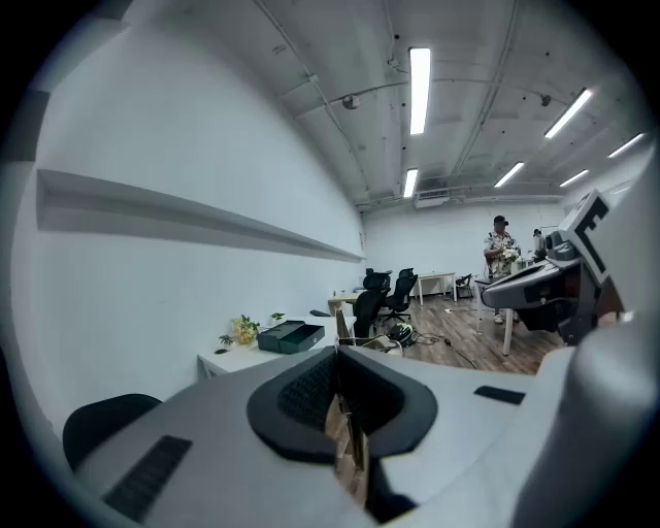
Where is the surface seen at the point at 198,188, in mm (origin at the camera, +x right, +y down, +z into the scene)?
(-637, -369, 554)

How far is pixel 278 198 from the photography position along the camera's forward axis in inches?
44.96

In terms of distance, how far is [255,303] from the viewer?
1.000 meters

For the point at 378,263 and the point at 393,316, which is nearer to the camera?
the point at 393,316

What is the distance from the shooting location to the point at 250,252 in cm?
102.7

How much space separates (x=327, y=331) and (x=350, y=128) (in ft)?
9.197

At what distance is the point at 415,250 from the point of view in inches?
167.48

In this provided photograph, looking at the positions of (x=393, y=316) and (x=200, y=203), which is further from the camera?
(x=393, y=316)

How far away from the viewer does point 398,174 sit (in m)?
3.212

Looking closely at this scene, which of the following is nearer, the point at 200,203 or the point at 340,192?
the point at 200,203

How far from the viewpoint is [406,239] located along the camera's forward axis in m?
4.365

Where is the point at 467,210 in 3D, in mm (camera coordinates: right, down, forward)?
(4067, -1657, 3662)

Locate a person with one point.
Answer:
(501,248)

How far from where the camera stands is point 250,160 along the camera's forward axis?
86.6 centimetres

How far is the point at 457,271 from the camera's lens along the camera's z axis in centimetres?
373.3

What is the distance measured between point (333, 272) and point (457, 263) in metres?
3.791

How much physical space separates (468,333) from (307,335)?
2.288m

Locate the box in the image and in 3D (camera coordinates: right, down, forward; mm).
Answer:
[291, 336], at (-211, 363, 735)

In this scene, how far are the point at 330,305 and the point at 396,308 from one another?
4.009ft
